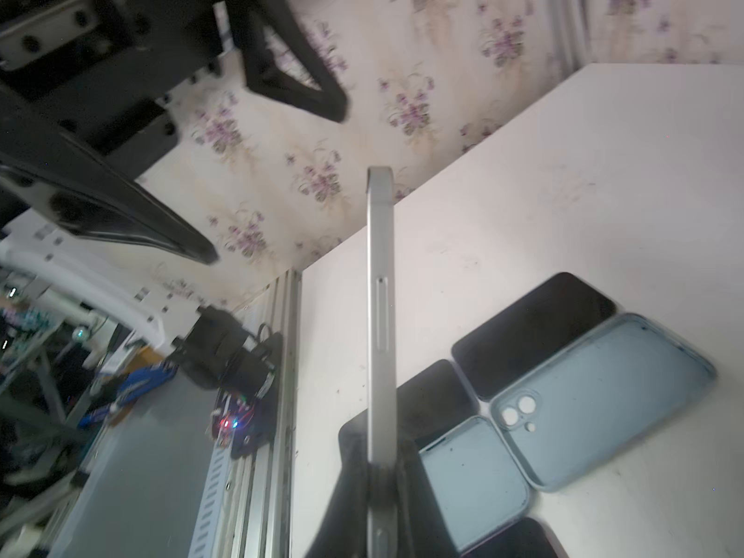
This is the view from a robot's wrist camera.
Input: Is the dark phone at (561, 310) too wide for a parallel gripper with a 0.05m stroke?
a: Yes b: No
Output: a
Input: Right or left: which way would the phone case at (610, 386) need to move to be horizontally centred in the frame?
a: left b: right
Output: a
